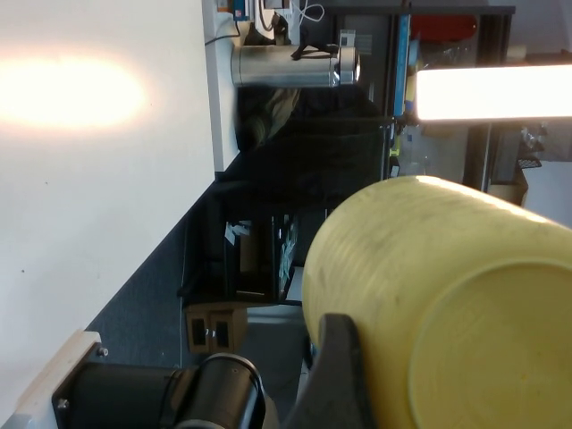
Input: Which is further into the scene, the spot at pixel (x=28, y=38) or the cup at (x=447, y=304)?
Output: The spot at pixel (x=28, y=38)
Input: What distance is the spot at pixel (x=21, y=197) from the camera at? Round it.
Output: About 41 cm
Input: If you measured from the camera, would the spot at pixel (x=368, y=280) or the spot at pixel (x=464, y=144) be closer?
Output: The spot at pixel (x=368, y=280)
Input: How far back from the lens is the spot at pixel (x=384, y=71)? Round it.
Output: About 250 cm
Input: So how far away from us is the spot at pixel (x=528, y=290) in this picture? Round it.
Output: About 10 cm
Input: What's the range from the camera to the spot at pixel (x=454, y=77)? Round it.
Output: About 133 cm
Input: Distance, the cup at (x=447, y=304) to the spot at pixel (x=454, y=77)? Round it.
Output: About 135 cm
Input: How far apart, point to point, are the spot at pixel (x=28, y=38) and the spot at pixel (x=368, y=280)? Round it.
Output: About 39 cm
